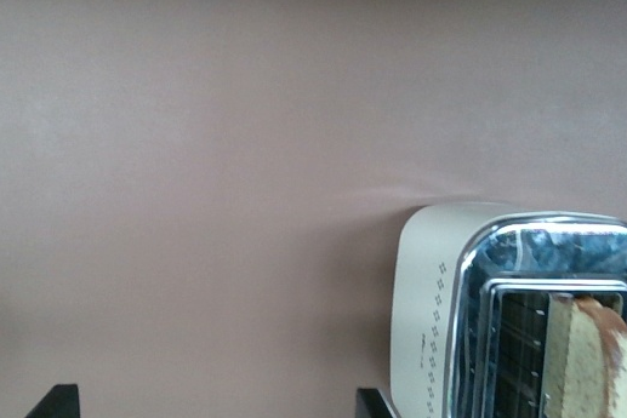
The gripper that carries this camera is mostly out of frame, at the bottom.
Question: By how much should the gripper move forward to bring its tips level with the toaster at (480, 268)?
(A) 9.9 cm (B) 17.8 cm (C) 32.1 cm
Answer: B

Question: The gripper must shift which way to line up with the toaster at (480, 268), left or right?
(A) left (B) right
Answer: B

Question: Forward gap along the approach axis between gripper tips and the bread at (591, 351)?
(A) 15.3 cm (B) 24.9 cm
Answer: A

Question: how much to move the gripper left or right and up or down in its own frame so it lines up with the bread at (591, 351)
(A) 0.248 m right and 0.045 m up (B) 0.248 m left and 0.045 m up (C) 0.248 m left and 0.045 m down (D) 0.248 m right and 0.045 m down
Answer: D

